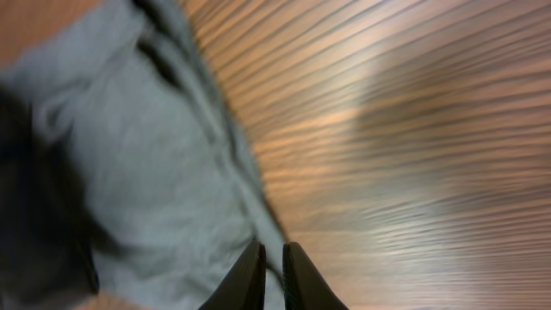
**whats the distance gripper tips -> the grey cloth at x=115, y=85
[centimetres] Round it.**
24 cm

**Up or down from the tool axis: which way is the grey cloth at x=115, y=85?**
up

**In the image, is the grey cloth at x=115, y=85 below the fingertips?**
no

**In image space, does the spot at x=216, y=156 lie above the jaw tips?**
yes

